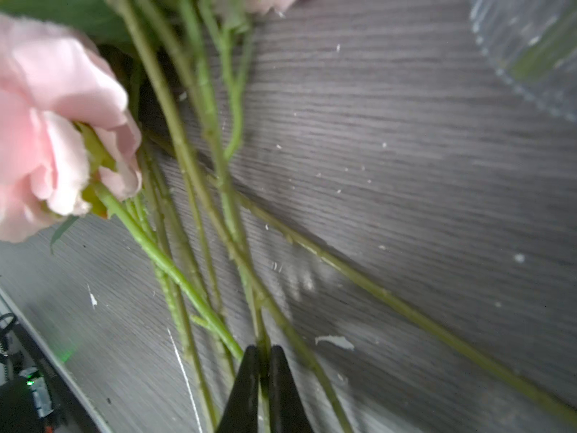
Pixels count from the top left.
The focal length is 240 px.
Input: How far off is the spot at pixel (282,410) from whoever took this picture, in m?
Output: Around 0.06 meters.
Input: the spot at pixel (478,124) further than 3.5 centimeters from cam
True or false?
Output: true
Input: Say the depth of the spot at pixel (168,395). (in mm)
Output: 156 millimeters from the camera.
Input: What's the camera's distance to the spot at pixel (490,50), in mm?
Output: 75 millimeters.
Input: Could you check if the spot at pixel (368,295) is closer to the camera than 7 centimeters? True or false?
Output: false
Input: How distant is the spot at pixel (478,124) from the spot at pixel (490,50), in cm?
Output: Roughly 2 centimeters in a straight line.
